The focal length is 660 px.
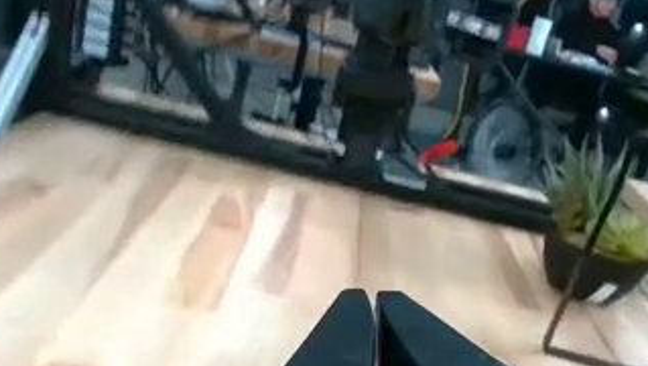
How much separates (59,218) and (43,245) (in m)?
0.05

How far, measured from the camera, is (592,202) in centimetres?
60.8

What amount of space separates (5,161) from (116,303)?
25.3cm

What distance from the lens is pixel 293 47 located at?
1.71 m

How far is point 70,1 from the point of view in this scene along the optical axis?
0.72 m

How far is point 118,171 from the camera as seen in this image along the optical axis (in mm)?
643

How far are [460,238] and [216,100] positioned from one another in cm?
31.0

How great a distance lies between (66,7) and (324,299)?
452mm

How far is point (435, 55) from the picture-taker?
0.58 meters

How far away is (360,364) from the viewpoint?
3.00 inches

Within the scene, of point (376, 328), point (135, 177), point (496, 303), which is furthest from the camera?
point (135, 177)

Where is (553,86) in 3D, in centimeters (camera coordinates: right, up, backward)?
(149.0, 62.3, -430.5)

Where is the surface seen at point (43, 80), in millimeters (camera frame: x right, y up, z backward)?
(-310, 113, -734)

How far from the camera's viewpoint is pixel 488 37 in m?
0.61

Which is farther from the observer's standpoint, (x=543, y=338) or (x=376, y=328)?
(x=543, y=338)

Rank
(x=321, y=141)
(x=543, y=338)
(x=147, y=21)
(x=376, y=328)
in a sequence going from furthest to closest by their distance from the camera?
(x=321, y=141) > (x=147, y=21) > (x=543, y=338) > (x=376, y=328)

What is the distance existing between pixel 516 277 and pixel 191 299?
32.5 centimetres

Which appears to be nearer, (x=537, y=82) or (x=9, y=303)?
(x=9, y=303)

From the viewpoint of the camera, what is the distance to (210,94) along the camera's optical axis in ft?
2.45

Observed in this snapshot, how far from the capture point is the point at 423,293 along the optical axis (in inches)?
21.64

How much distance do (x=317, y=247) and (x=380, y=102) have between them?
0.21m

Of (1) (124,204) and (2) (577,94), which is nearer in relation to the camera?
(1) (124,204)

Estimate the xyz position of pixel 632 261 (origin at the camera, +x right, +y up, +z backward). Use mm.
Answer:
(274, -69, -579)
